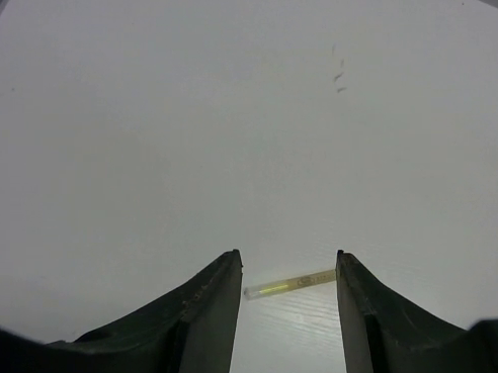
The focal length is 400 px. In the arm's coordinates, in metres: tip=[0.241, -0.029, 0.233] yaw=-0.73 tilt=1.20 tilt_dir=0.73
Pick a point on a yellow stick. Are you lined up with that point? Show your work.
Yellow stick: pixel (289, 285)
Where the gripper would land if lowered straight down: (231, 308)
Gap right in the image ≈ 0.055 m
Gap up in the image ≈ 0.022 m
Image right, in the arm's axes = (cos(yaw), sin(yaw)) = (cos(-0.73), sin(-0.73)) = (0.745, -0.667)
Image up, in the arm's axes = (-sin(yaw), cos(yaw)) = (0.667, 0.745)
Move = gap right × image right + gap up × image up = 0.055 × (0.745, -0.667) + 0.022 × (0.667, 0.745) = (0.056, -0.020) m
Goal = tip + move = (0.241, -0.029) + (0.056, -0.020) = (0.297, -0.049) m
Length of the move = √(0.056² + (-0.020)²) = 0.059 m
Lined up (within 0.02 m)? 0.059 ≥ 0.02, so no
